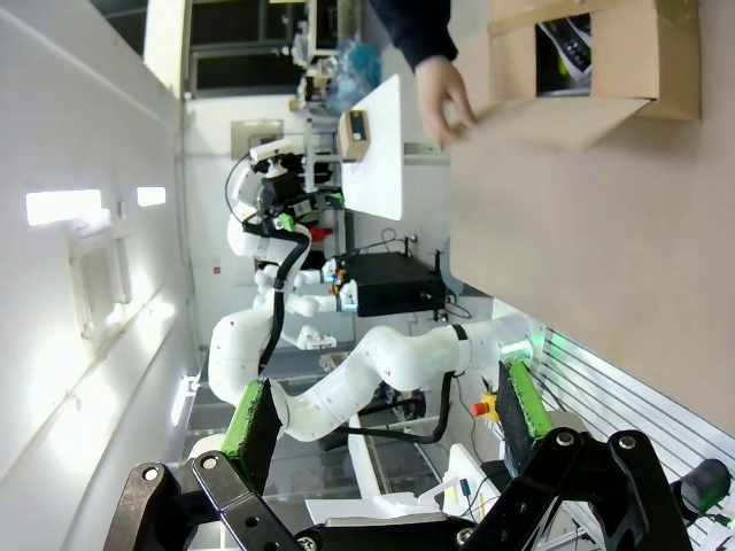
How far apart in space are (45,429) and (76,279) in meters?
0.978

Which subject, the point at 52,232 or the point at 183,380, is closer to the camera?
the point at 52,232

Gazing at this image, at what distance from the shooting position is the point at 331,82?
4161 mm

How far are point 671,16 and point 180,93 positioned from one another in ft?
17.514

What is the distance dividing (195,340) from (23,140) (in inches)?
155.80

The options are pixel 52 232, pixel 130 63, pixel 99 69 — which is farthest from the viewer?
pixel 130 63

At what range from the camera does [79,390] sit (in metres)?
2.063

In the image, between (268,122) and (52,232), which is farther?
(268,122)

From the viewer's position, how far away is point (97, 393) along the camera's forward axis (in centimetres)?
228.7

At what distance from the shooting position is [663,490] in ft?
0.230

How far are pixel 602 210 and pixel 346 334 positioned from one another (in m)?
4.579

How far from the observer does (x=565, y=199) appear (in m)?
0.630

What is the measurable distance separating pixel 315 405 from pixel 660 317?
758mm

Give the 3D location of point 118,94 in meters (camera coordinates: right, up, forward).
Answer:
(-2.073, 1.575, 2.792)

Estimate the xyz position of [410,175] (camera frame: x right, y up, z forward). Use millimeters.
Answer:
(351, 897, 3354)

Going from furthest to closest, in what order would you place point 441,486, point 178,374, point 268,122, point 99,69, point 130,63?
point 268,122 > point 178,374 > point 130,63 > point 99,69 > point 441,486

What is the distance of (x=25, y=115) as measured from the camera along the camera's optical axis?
1541 millimetres

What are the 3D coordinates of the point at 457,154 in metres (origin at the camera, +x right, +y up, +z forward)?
(0.223, 0.323, 0.992)

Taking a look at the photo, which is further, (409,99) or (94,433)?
(409,99)

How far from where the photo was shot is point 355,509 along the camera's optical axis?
3.740ft

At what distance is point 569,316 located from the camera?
2.129ft

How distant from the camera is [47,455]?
156.7 cm

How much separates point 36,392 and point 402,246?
9.938ft
